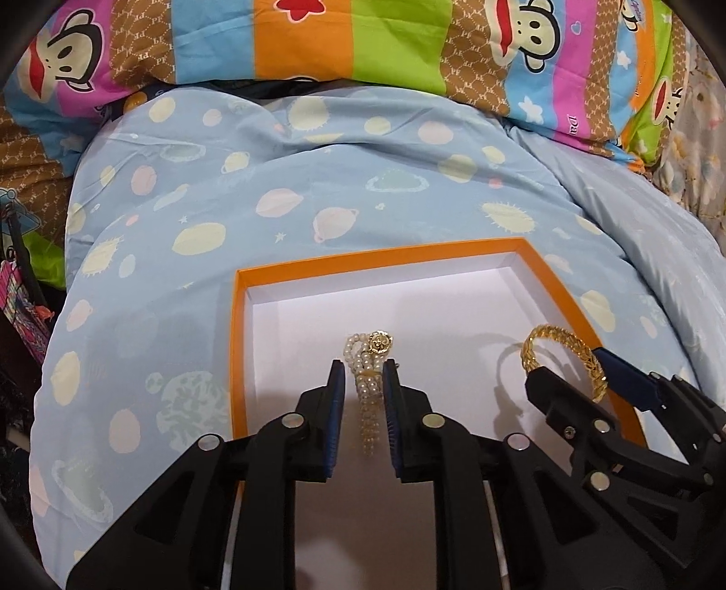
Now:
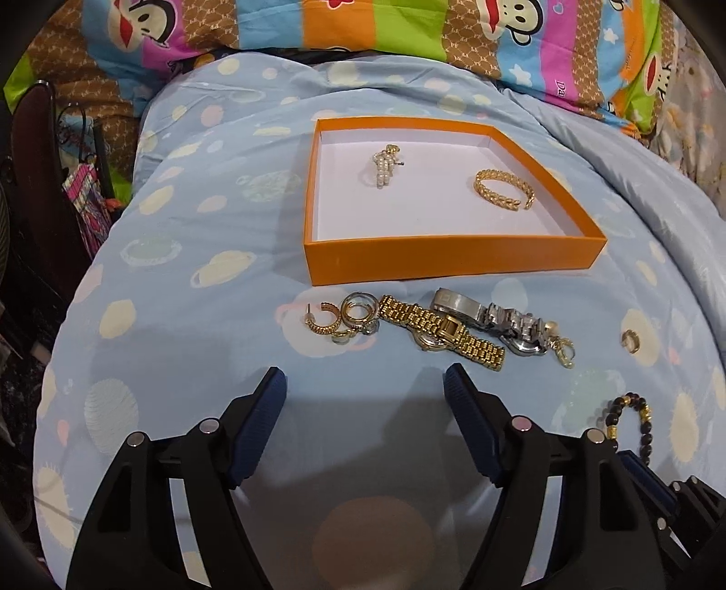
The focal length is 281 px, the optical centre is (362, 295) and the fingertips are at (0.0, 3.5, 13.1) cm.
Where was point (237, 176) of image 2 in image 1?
[146, 373]
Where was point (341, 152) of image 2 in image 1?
[290, 311]
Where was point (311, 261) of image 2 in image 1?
out of view
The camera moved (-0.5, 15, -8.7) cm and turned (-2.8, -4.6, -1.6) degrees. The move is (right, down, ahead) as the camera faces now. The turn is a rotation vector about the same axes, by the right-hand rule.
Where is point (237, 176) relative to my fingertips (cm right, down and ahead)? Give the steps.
In image 1: (146, 373)
Lens distortion: too large to triangulate
Depth by eye ≈ 23.5 cm
Right of the camera ≈ -12.1 cm
Down from the camera ≈ -11.5 cm
Offset = (right, down, depth) − fingertips = (-12.1, -11.5, 23.5) − (0.0, 3.5, 13.1) = (-12.1, -15.0, 10.4) cm
Between the fingers? no
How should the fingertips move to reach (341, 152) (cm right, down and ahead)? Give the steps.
In image 1: (290, 311)
Lens distortion: too large to triangulate
Depth by eye ≈ 25.7 cm
Right of the camera ≈ -2.1 cm
Down from the camera ≈ -14.4 cm
Offset = (right, down, depth) − fingertips = (-2.1, -14.4, 25.7) − (0.0, 3.5, 13.1) = (-2.1, -17.9, 12.6) cm
Between the fingers? no
